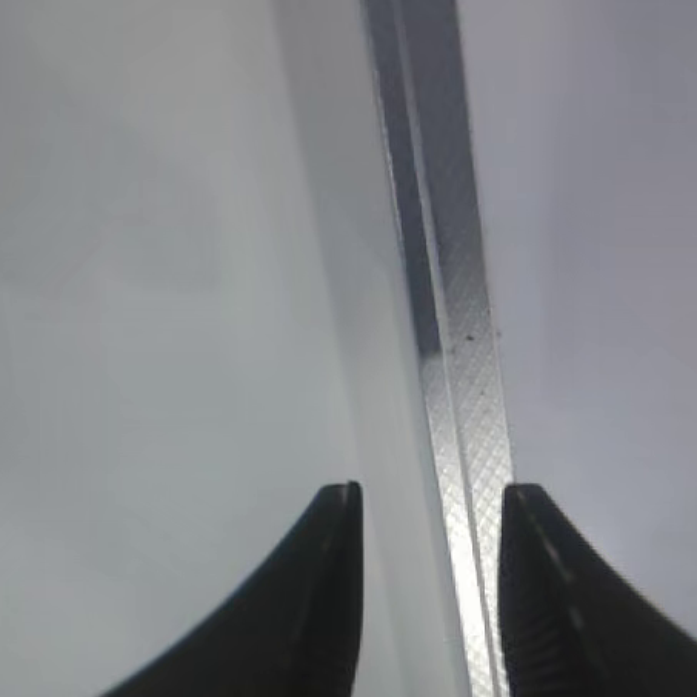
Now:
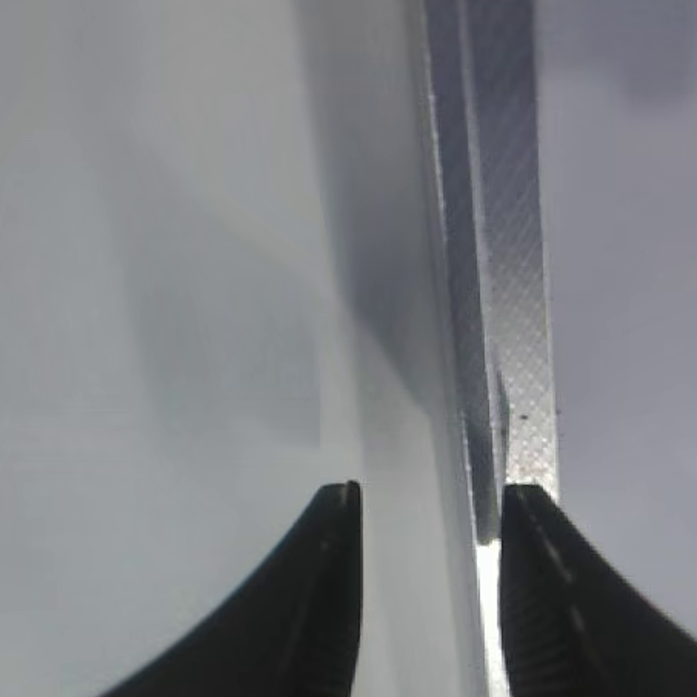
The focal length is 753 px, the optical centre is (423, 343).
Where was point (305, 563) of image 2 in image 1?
on the gripper
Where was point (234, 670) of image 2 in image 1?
on the gripper
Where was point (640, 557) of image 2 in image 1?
[611, 472]
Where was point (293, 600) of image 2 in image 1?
on the gripper
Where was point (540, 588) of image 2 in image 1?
on the gripper
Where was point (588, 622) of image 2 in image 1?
on the gripper
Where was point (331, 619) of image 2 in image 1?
on the gripper
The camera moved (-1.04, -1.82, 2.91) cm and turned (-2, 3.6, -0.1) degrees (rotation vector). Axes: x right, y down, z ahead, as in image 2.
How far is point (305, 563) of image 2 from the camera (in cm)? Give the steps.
Match in image 1: it moves with the camera, so can't triangulate
Depth by eye ≈ 8.9 cm
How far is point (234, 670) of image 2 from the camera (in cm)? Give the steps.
Match in image 1: it moves with the camera, so can't triangulate
Depth by eye ≈ 6.9 cm
